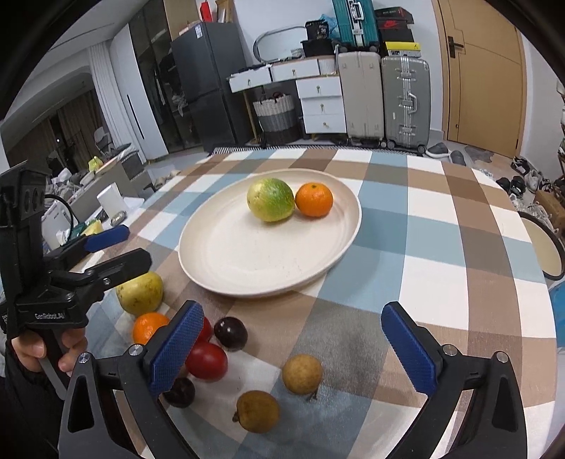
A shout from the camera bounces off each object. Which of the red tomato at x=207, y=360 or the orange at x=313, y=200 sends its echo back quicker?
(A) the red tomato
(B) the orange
A
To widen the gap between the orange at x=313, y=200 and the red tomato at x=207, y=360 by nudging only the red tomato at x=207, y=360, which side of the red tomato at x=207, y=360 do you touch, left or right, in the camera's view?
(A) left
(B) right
B
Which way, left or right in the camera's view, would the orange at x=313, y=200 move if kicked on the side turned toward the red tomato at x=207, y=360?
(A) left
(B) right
B
